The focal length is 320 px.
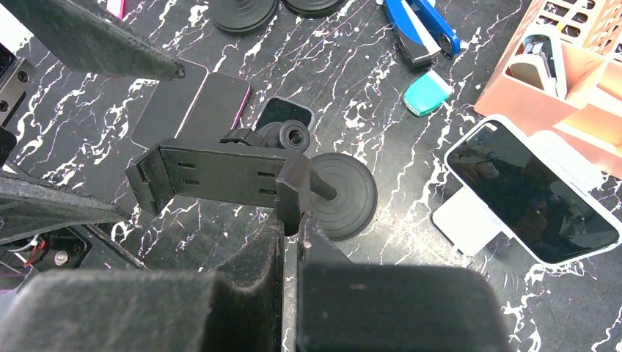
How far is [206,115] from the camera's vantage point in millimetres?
457

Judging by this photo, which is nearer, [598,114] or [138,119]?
[598,114]

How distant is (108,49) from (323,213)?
0.918 ft

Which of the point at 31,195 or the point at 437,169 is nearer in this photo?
the point at 31,195

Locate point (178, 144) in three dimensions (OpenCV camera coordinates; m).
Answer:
(-0.057, -0.015, 0.135)

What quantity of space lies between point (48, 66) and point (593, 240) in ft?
2.530

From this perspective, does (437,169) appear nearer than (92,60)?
No

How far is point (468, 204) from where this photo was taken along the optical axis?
38.5 cm

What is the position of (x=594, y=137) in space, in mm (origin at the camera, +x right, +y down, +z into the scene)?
(335, -50, 372)

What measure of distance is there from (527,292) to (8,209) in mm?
454

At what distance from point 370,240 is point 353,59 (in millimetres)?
255

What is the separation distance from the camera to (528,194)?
296mm

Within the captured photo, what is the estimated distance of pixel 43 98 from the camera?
0.514 metres

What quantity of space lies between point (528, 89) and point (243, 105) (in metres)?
0.347

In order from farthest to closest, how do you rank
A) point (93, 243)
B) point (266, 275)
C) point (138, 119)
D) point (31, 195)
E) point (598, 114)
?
point (138, 119), point (93, 243), point (598, 114), point (31, 195), point (266, 275)

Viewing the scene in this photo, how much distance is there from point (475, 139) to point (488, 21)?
9.46 inches

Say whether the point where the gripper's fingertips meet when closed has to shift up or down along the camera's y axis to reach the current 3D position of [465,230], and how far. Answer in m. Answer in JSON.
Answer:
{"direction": "down", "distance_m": 0.044}

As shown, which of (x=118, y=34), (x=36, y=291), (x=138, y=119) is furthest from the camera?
(x=138, y=119)

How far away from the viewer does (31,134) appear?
50.2 centimetres

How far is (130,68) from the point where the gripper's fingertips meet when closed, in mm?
123

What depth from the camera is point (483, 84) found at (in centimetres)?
42.2

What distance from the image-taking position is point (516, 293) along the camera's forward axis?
364 millimetres

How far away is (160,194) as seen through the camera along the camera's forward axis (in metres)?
0.138

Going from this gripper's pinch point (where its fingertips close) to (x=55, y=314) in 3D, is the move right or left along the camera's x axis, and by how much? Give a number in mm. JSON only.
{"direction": "left", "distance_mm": 17}

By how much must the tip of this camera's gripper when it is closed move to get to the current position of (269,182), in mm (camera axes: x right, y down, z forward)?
(-10, -16, -17)

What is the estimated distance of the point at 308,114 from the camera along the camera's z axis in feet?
1.432

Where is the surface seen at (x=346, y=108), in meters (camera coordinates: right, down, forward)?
(0.048, -0.097, 0.440)
